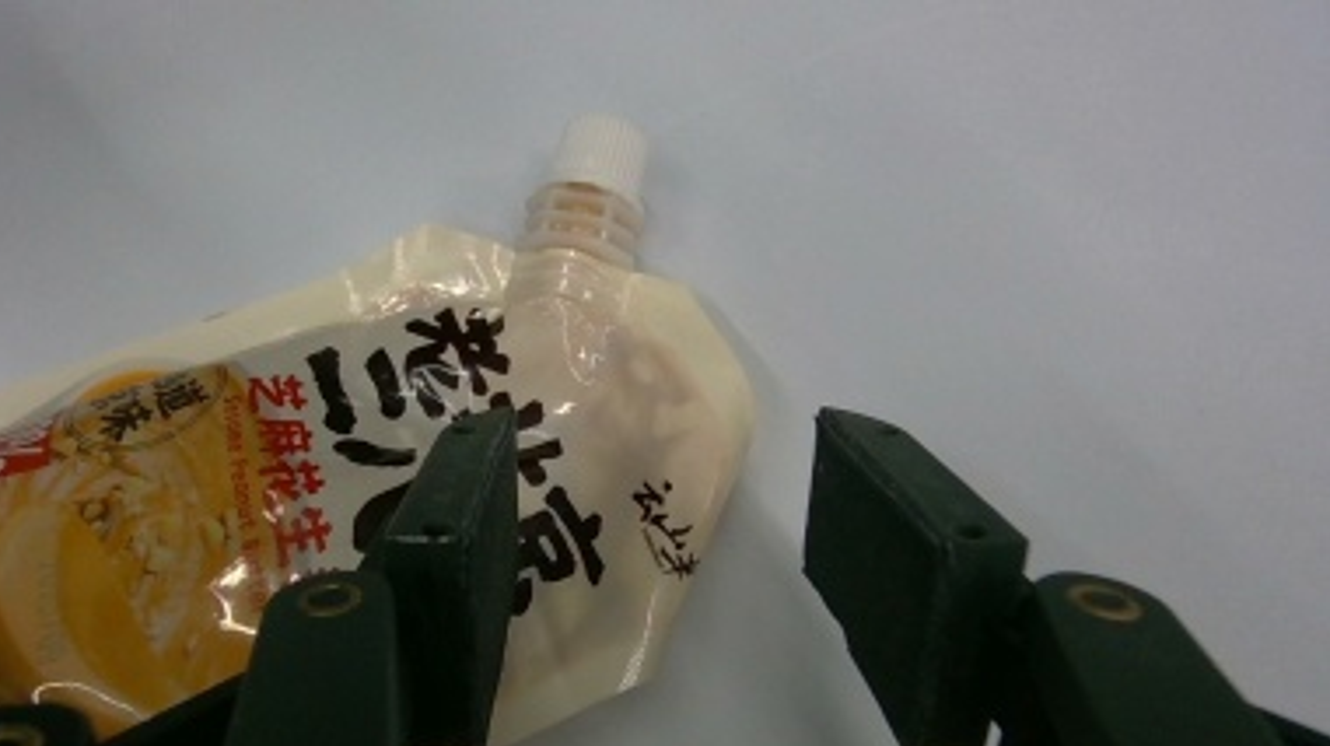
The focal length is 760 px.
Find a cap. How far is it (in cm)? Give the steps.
Pixel: (603, 148)
Endpoints: (561, 140), (643, 169)
Apparent size = sqrt((643 - 561)^2 + (169 - 140)^2) = 87 px
True size: about 1.6 cm
Distance from the camera = focal length * true size / apparent size = 760 * 1.6 / 87 = 14.0 cm
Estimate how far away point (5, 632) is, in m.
0.098
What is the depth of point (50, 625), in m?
0.099
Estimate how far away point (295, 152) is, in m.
0.160
